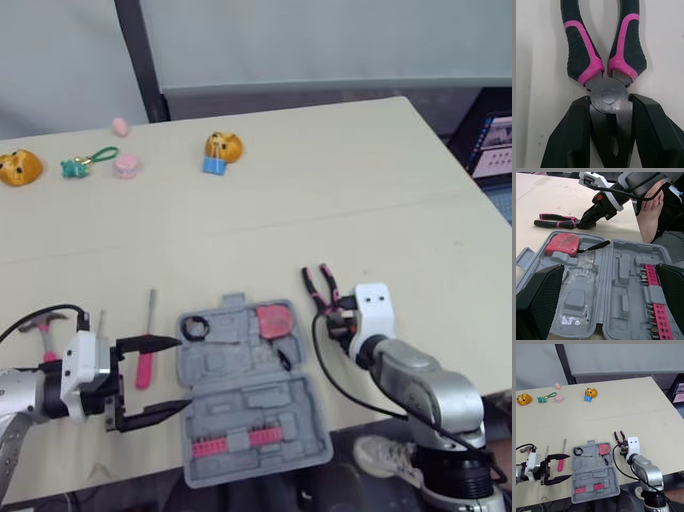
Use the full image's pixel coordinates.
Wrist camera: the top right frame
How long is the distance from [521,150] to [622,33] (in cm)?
9.8

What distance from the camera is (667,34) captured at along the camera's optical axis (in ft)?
0.41

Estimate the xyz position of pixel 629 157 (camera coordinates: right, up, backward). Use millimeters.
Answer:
(15, -38, -83)

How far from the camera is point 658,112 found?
0.232 feet

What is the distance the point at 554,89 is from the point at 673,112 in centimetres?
8.2

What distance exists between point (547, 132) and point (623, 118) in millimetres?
52

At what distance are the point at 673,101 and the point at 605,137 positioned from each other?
5.6 centimetres

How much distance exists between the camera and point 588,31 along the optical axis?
12.6 centimetres

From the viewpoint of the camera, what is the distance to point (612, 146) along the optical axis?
0.09 meters

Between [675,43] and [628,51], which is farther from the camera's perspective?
[675,43]

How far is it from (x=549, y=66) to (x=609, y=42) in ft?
0.16

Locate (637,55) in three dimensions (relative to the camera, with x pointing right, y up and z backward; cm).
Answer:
(2.3, 1.7, -10.0)

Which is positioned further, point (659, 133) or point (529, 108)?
point (529, 108)

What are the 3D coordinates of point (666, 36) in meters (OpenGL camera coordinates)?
(0.051, 0.036, -0.125)

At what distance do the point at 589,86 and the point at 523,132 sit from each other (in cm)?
5.4

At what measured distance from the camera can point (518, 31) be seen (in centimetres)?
12.9

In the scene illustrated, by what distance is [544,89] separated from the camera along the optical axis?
0.11m

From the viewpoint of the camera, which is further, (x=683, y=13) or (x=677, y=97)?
(x=683, y=13)

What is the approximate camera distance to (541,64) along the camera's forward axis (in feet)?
0.39

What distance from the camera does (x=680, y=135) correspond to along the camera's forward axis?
0.06 m

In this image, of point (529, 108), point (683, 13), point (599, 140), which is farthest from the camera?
point (683, 13)

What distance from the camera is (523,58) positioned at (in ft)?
0.40

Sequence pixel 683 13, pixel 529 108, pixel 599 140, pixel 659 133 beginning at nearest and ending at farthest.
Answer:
1. pixel 659 133
2. pixel 599 140
3. pixel 529 108
4. pixel 683 13
